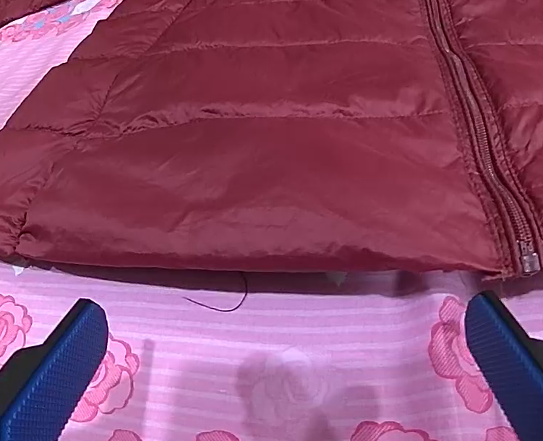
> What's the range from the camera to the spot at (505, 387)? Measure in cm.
I'd say 8.8 cm.
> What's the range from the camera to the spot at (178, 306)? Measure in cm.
I'd say 17.7 cm.
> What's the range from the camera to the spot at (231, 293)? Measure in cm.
I'd say 17.8 cm.
